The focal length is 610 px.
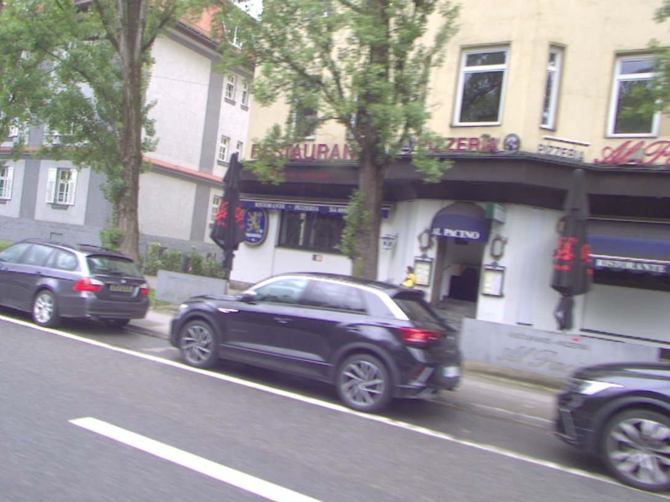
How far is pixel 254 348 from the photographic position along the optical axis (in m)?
7.88

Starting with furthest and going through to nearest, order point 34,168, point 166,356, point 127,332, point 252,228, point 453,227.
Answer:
point 34,168 > point 252,228 > point 453,227 > point 127,332 > point 166,356

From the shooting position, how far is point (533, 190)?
1651 centimetres

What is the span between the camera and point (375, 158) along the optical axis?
43.5 ft

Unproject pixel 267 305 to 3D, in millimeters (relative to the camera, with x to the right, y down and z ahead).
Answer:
(-890, 684, 7878)

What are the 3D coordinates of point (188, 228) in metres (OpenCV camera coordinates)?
(-7.88, -1.13, 32.15)

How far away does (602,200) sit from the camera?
655 inches

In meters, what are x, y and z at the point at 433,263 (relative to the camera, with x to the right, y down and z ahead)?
(2.84, 0.37, 17.82)

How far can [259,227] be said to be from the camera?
896 inches

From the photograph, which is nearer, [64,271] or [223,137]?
[64,271]

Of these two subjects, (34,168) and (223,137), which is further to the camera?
(223,137)

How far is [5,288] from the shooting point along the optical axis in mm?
10710

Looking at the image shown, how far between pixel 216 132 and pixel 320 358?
27.7 m

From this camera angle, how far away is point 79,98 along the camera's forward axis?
16.4 meters

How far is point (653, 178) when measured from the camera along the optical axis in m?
15.4

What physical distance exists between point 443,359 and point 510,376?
4.04m

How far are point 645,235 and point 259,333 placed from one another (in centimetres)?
1161

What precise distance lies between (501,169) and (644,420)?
10903 mm

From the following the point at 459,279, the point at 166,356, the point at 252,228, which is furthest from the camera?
the point at 252,228

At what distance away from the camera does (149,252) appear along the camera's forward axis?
85.4ft

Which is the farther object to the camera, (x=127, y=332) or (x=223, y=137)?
(x=223, y=137)

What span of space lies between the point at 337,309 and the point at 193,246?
21638 millimetres

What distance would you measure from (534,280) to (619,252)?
8.65 ft
